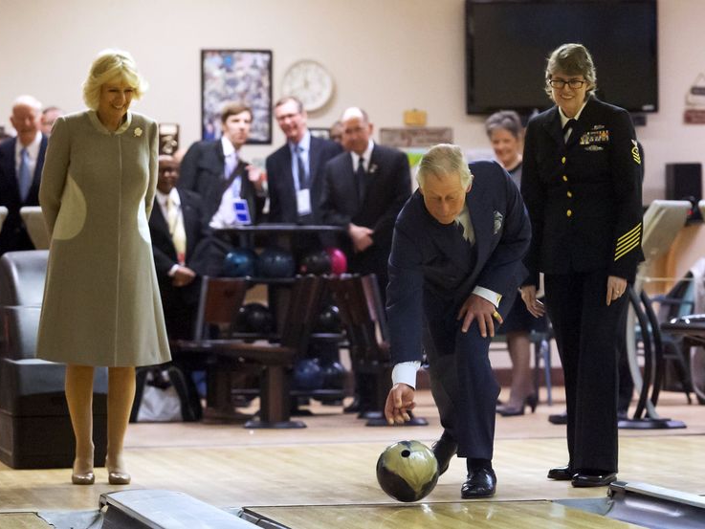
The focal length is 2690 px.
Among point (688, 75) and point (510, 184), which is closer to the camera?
point (510, 184)

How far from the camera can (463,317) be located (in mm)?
8601

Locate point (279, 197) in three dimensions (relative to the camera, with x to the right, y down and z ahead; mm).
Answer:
(-436, -402, 16109)

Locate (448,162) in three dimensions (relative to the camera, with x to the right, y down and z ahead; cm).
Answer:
(28, -30, 793)

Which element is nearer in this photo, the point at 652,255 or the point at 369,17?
the point at 652,255

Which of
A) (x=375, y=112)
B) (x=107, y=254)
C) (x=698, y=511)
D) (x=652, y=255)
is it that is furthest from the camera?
(x=375, y=112)

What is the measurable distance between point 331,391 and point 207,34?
19.7ft

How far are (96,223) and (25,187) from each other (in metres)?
5.68

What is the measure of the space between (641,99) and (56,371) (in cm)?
1129

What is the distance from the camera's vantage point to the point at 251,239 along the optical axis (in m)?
15.4

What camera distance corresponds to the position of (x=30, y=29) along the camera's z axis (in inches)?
797

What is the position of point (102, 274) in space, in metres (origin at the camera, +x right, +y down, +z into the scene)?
(-0.89, 0.03, 9.53)

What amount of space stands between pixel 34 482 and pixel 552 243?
2.10m

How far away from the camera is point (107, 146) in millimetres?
9578

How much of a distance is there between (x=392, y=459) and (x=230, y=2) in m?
13.1

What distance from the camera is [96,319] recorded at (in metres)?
9.52

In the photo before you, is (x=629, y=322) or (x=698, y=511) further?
(x=629, y=322)

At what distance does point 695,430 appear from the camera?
13320 millimetres

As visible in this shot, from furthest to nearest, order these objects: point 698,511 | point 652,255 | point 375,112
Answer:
point 375,112, point 652,255, point 698,511

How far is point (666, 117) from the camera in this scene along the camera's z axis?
71.1ft

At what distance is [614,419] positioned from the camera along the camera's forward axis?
29.6ft

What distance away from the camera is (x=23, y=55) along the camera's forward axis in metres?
20.2

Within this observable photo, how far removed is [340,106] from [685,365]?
445 centimetres
